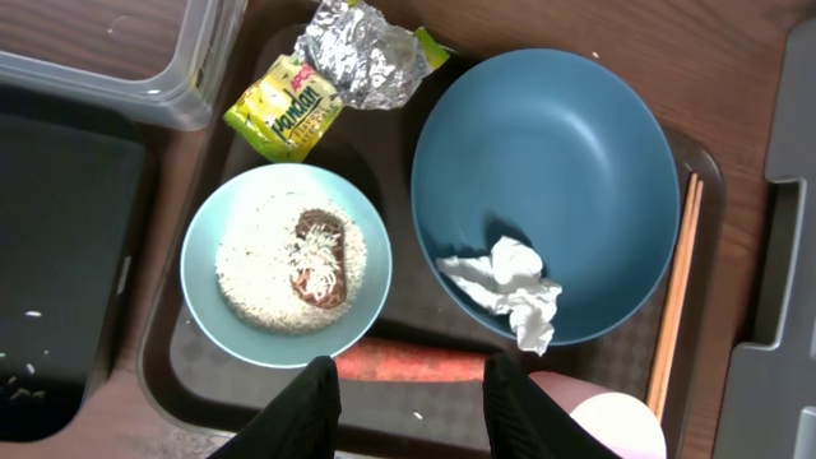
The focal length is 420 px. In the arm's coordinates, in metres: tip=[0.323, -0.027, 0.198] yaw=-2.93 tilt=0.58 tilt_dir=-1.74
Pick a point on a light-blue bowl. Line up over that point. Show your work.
Light-blue bowl: pixel (264, 348)
Spot straight below the gripper: (343, 300)
Offset right in the image ≈ -0.048 m
Offset up in the image ≈ -0.029 m
Image right, in the arm's axes = (cos(yaw), sin(yaw)) = (cos(-2.93), sin(-2.93)) = (-0.978, -0.210)
Image up, in the arm's axes = (-sin(yaw), cos(yaw)) = (0.210, -0.978)
Move = offset right · image right + offset up · image up = -0.048 · (-0.978, -0.210) + (-0.029) · (0.210, -0.978) = (0.041, 0.038) m
Goal = tip + move = (0.323, -0.027) + (0.041, 0.038) = (0.364, 0.011) m
Distance to move = √(0.041² + 0.038²) = 0.056 m
Already lined up (within 0.02 m)? 0.056 ≥ 0.02, so no
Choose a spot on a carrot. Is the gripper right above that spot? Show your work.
Carrot: pixel (380, 361)
Spot straight below the gripper: (343, 300)
Offset right in the image ≈ 0.024 m
Offset up in the image ≈ -0.039 m
Image right, in the arm's axes = (cos(yaw), sin(yaw)) = (cos(-2.93), sin(-2.93)) = (-0.978, -0.210)
Image up, in the arm's axes = (-sin(yaw), cos(yaw)) = (0.210, -0.978)
Move = offset right · image right + offset up · image up = 0.024 · (-0.978, -0.210) + (-0.039) · (0.210, -0.978) = (-0.032, 0.033) m
Goal = tip + move = (0.323, -0.027) + (-0.032, 0.033) = (0.291, 0.006) m
Distance to move = √((-0.032)² + 0.033²) = 0.046 m
Lined up (within 0.02 m)? 0.046 ≥ 0.02, so no
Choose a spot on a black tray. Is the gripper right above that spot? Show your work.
Black tray: pixel (208, 389)
Spot straight below the gripper: (343, 300)
Offset right in the image ≈ -0.087 m
Offset up in the image ≈ -0.061 m
Image right, in the arm's axes = (cos(yaw), sin(yaw)) = (cos(-2.93), sin(-2.93)) = (-0.978, -0.210)
Image up, in the arm's axes = (-sin(yaw), cos(yaw)) = (0.210, -0.978)
Move = offset right · image right + offset up · image up = -0.087 · (-0.978, -0.210) + (-0.061) · (0.210, -0.978) = (0.072, 0.078) m
Goal = tip + move = (0.323, -0.027) + (0.072, 0.078) = (0.395, 0.051) m
Distance to move = √(0.072² + 0.078²) = 0.106 m
Lined up (within 0.02 m)? 0.106 ≥ 0.02, so no
